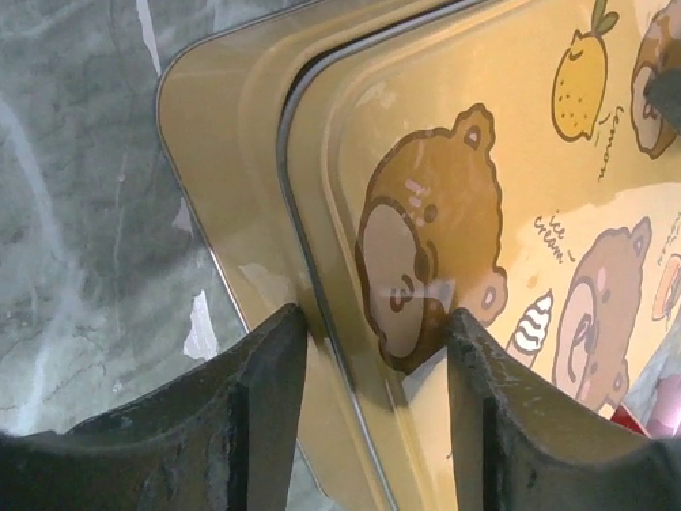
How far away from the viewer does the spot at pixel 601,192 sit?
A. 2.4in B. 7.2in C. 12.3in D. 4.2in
B
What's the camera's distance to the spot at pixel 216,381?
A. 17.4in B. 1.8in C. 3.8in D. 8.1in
C
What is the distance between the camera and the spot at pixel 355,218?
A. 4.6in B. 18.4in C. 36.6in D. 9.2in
A
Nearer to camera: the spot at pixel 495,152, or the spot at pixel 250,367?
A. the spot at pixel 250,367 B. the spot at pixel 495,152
A
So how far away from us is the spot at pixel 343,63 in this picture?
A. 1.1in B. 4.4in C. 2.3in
B
